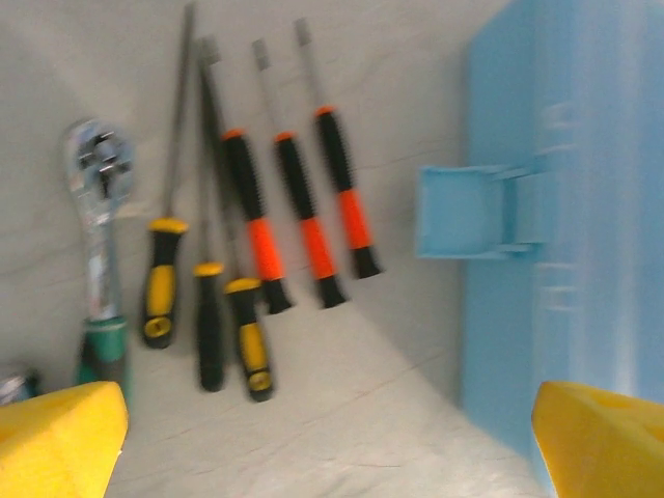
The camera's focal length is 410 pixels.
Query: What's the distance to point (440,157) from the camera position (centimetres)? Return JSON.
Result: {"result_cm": 25.1}
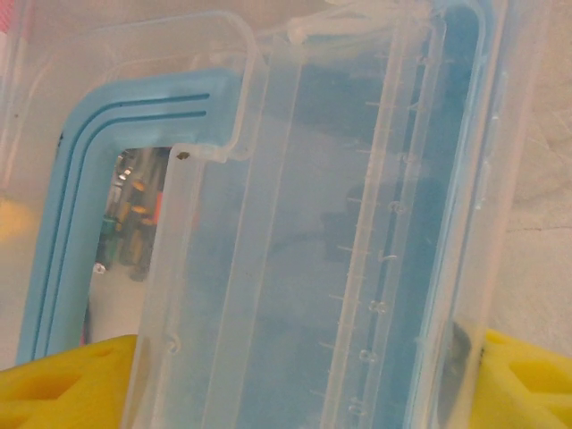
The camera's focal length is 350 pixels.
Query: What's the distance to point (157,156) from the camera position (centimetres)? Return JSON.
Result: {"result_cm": 35.9}
